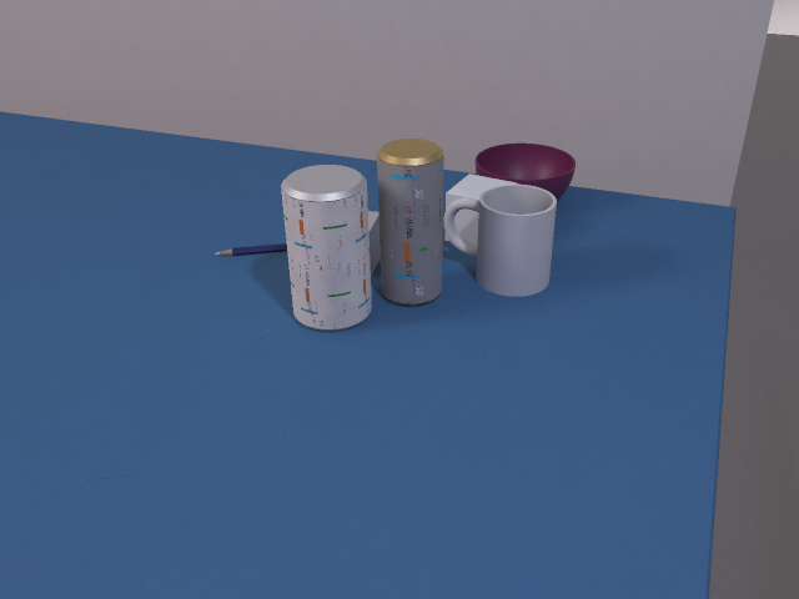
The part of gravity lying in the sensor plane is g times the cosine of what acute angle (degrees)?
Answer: 31°
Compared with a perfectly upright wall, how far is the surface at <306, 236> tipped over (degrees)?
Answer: 0°
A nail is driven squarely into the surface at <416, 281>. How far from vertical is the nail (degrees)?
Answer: 90°
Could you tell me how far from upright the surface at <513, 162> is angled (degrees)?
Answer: 21°
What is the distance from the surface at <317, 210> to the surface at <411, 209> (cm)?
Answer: 8cm
